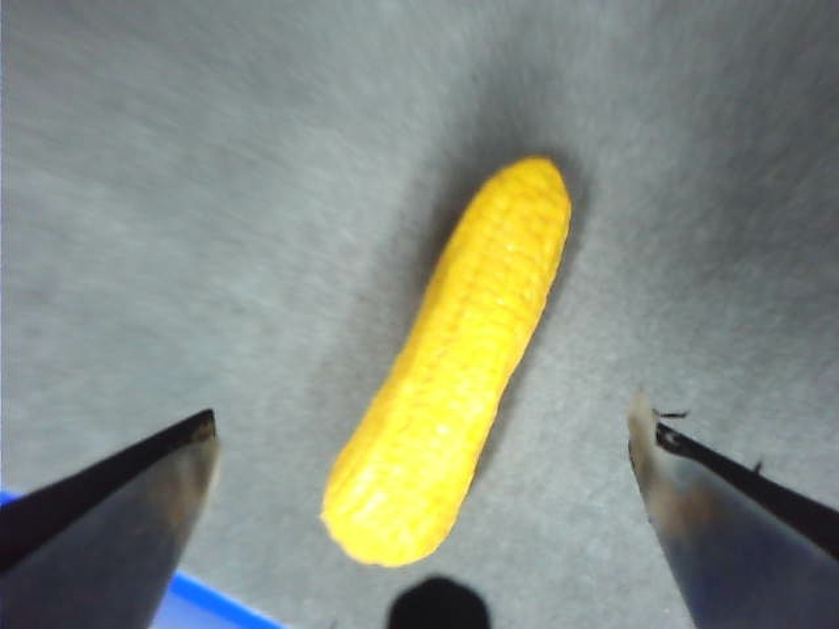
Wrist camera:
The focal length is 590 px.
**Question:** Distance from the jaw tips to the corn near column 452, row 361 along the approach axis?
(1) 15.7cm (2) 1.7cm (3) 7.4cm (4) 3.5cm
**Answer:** (4)

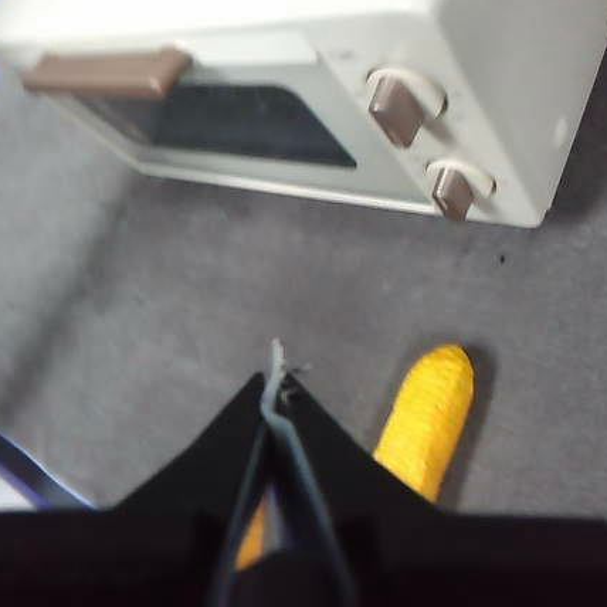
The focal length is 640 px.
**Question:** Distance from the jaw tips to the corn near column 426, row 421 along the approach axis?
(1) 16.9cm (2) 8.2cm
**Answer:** (1)

